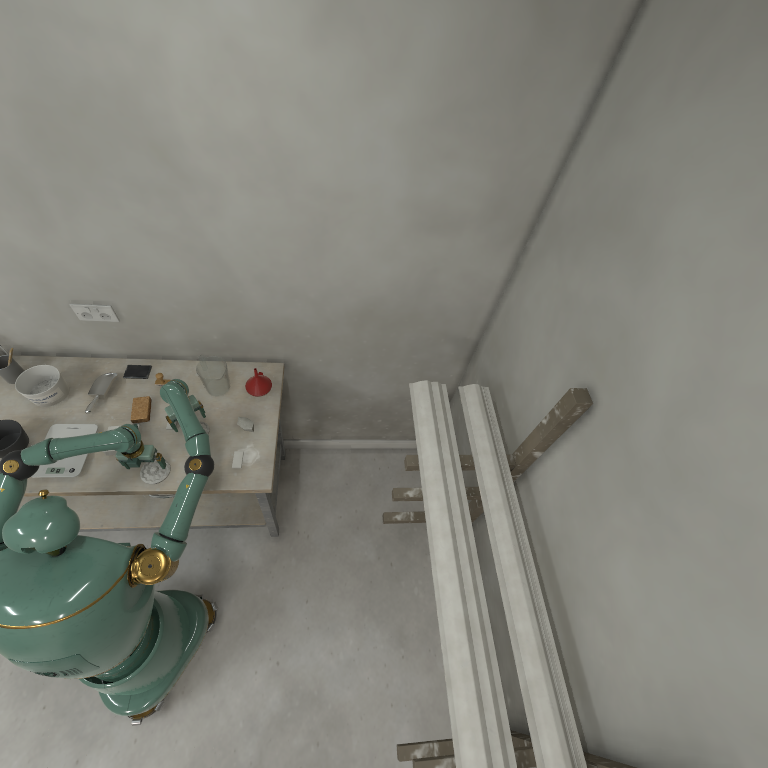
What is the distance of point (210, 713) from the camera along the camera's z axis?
1815 mm

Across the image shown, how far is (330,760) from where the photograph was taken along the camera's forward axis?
1776 millimetres

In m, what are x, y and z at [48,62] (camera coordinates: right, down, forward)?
(-0.787, -0.754, 0.947)

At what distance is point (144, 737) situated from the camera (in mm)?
1743

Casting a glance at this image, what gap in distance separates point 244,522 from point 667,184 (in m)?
2.120

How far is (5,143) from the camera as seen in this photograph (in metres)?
1.080

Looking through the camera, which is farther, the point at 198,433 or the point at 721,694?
the point at 198,433

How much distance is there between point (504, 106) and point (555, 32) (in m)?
0.175

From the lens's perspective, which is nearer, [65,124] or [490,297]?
[65,124]

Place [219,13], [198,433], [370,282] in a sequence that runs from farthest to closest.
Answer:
[370,282]
[198,433]
[219,13]

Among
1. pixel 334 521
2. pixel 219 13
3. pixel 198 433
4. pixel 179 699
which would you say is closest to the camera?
pixel 219 13

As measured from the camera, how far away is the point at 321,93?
3.388 ft

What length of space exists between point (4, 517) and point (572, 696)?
5.627 feet

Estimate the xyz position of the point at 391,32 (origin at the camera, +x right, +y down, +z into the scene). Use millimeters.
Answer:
(18, -821, 943)

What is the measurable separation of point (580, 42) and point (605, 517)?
1.168m

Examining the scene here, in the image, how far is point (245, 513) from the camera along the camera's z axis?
2099 mm

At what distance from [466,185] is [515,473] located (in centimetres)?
97.6

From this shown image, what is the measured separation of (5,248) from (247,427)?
0.987 metres

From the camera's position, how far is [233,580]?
83.90 inches

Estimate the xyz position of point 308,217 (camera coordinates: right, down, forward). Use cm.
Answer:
(-24.5, -54.1, 131.1)

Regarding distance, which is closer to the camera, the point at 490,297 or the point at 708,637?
the point at 708,637

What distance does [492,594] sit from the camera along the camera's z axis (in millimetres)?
1673

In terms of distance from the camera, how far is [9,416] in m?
1.585
